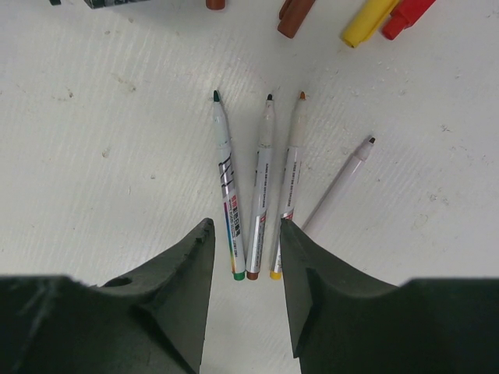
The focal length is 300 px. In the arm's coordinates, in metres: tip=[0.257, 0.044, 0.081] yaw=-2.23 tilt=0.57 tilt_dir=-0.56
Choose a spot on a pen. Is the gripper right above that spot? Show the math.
Pen: pixel (260, 195)
Going straight down, the gripper lands at: (254, 188)
Error right in the picture ≈ 0.004 m
Error up in the picture ≈ -0.006 m
Picture right, in the arm's axes = (cos(yaw), sin(yaw)) = (cos(-2.23), sin(-2.23)) = (-0.612, -0.790)
Picture up, in the arm's axes = (-sin(yaw), cos(yaw)) = (0.790, -0.612)
Move = error right * picture right + error up * picture up = 0.004 * (-0.612, -0.790) + (-0.006) * (0.790, -0.612) = (-0.007, 0.001) m
Goal = tip + move = (0.257, 0.044) + (-0.007, 0.001) = (0.250, 0.045) m
Length of the move = sqrt((-0.007)^2 + 0.001^2) = 0.007 m
Lined up (within 0.02 m)? 0.007 < 0.02, so yes
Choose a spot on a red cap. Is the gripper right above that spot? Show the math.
Red cap: pixel (401, 17)
Going straight down, the gripper lands at: (254, 188)
Error right in the picture ≈ 0.080 m
Error up in the picture ≈ 0.101 m
Picture right, in the arm's axes = (cos(yaw), sin(yaw)) = (cos(-2.23), sin(-2.23)) = (-0.612, -0.790)
Picture up, in the arm's axes = (-sin(yaw), cos(yaw)) = (0.790, -0.612)
Move = error right * picture right + error up * picture up = 0.080 * (-0.612, -0.790) + 0.101 * (0.790, -0.612) = (0.031, -0.125) m
Goal = tip + move = (0.257, 0.044) + (0.031, -0.125) = (0.288, -0.081) m
Length of the move = sqrt(0.031^2 + (-0.125)^2) = 0.129 m
Lined up (within 0.02 m)? 0.129 >= 0.02, so no
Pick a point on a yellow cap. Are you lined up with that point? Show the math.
Yellow cap: pixel (375, 12)
Going straight down, the gripper lands at: (254, 188)
Error right in the picture ≈ 0.065 m
Error up in the picture ≈ 0.104 m
Picture right, in the arm's axes = (cos(yaw), sin(yaw)) = (cos(-2.23), sin(-2.23)) = (-0.612, -0.790)
Picture up, in the arm's axes = (-sin(yaw), cos(yaw)) = (0.790, -0.612)
Move = error right * picture right + error up * picture up = 0.065 * (-0.612, -0.790) + 0.104 * (0.790, -0.612) = (0.042, -0.115) m
Goal = tip + move = (0.257, 0.044) + (0.042, -0.115) = (0.299, -0.071) m
Length of the move = sqrt(0.042^2 + (-0.115)^2) = 0.122 m
Lined up (within 0.02 m)? 0.122 >= 0.02, so no
